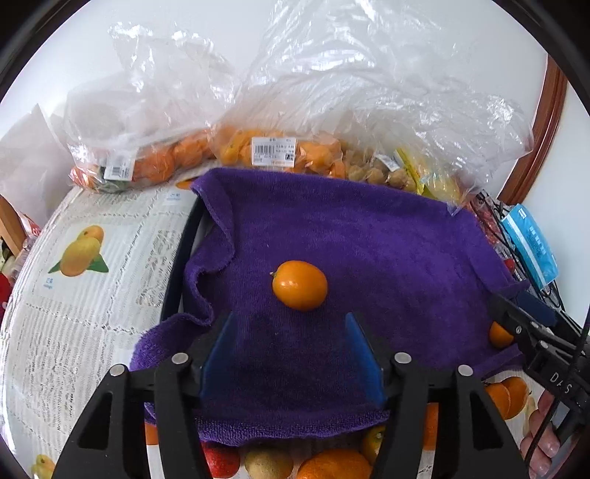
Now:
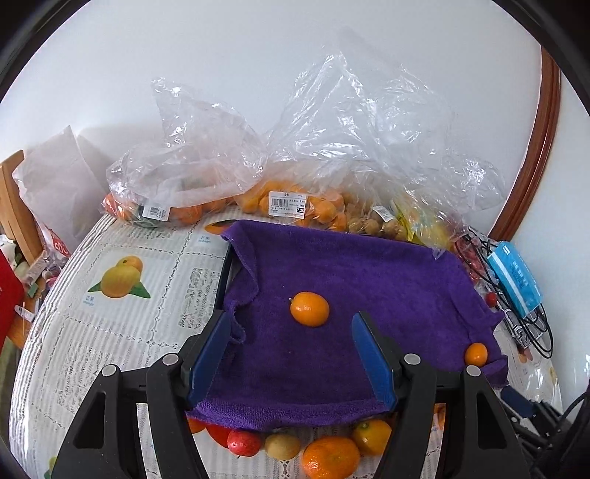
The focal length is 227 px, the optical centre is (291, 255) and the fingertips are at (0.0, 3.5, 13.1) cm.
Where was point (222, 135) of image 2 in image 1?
[187, 69]
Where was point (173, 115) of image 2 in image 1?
[131, 57]
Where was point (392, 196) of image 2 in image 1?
[397, 146]
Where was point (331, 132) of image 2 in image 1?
[320, 41]
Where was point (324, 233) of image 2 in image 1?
[319, 180]
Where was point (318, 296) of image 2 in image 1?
[311, 265]
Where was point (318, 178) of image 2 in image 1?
[309, 116]
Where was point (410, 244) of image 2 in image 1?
[421, 198]
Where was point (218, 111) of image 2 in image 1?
[180, 43]
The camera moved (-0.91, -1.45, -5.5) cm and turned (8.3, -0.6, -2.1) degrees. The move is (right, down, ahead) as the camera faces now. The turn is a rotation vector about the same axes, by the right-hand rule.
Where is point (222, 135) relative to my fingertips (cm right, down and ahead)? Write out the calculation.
Same point in image 1: (187, 69)
Lens distortion: too large to triangulate
Depth by eye ~ 19.3 cm
Right of the camera ~ -6.8 cm
Down from the camera ~ -11.9 cm
Offset = (right, down, depth) - fingertips = (-6.8, -11.9, 19.3) - (0.0, 3.5, 13.1) = (-6.8, -15.4, 6.2) cm
Between the fingers? no
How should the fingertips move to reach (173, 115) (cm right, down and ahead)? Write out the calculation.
Same point in image 1: (131, 57)
Lens distortion: too large to triangulate
Depth by eye ~ 18.2 cm
Right of the camera ~ -12.4 cm
Down from the camera ~ -14.9 cm
Offset = (right, down, depth) - fingertips = (-12.4, -14.9, 18.2) - (0.0, 3.5, 13.1) = (-12.4, -18.4, 5.1) cm
Between the fingers? no
